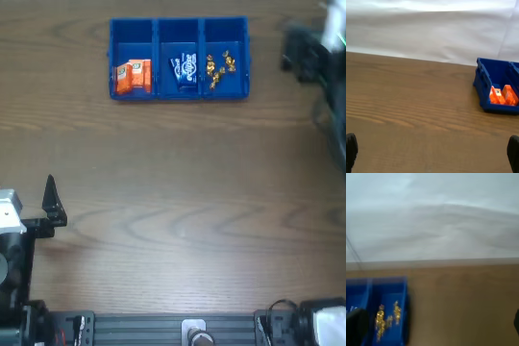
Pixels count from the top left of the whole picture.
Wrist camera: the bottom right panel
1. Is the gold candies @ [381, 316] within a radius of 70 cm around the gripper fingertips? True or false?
true
